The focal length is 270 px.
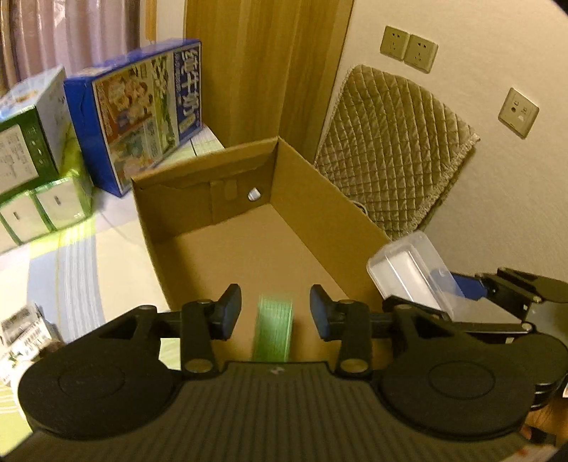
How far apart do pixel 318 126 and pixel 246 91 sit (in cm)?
35.9

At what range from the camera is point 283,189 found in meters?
0.409

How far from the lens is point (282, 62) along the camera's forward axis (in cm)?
64.2

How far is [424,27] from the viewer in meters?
0.460

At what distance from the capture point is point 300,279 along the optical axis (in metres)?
0.373

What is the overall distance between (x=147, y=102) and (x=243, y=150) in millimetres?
223

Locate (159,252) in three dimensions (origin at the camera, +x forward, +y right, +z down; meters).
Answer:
(0.362, -0.172, 0.039)

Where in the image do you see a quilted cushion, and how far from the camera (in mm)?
(390, 149), 653 mm

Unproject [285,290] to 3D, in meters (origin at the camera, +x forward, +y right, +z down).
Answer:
(0.358, 0.011, 0.088)

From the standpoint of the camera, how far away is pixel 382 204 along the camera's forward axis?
721 mm

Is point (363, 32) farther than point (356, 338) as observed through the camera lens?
Yes

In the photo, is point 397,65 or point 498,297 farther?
point 397,65

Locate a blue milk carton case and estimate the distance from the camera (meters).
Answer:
[142, 110], 0.389 meters

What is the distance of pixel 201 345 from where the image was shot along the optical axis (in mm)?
71

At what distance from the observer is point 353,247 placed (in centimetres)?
31.5

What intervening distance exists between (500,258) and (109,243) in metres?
0.885

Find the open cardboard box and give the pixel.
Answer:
[333,227]

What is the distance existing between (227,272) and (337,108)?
62.8cm

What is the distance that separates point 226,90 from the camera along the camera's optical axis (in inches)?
24.25

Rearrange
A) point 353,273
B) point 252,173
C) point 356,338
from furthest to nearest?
point 252,173
point 353,273
point 356,338
